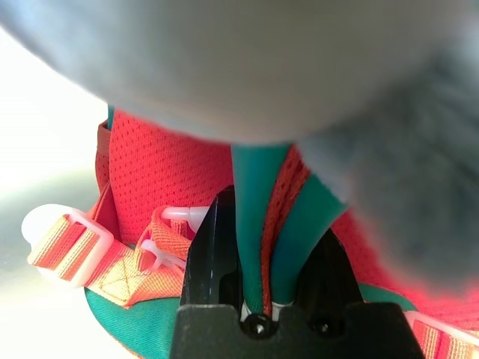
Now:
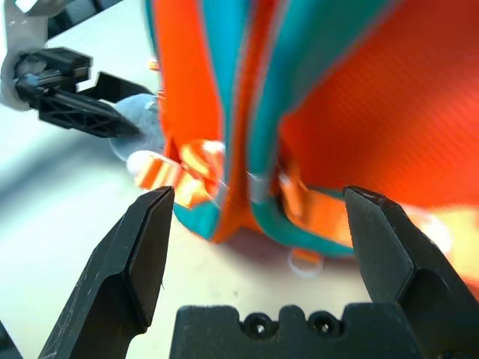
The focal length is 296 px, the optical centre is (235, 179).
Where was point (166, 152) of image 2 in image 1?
[92, 212]
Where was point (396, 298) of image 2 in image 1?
on the gripper
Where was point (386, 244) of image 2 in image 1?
on the gripper
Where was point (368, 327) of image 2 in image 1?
on the gripper
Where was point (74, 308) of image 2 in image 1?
on the gripper
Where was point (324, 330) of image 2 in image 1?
on the gripper
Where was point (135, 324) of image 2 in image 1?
on the gripper
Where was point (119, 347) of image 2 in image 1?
on the gripper
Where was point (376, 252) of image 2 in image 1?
on the gripper
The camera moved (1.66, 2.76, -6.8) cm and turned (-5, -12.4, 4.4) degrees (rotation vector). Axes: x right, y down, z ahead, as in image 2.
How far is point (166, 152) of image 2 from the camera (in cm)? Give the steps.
In image 1: (92, 212)
Lens distortion: small
With the camera's turn undone = (92, 212) rotated by (5, 12.4, -4.4) degrees = (167, 192)
Shift in y = 192 − 152 = 40 px
Pixels from centre = 192 − 179 = 13 px
Depth = (focal length × move down − pixels from centre × move ahead) / shift = (296 × 2.76 − 13 × (-6.8)) / 40 = (816.96 − (-88.4)) / 40 = 905.36 / 40 = 22.6 cm
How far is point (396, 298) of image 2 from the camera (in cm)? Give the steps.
In image 1: it moves with the camera, so can't triangulate
Depth by eye ≈ 8.3 cm
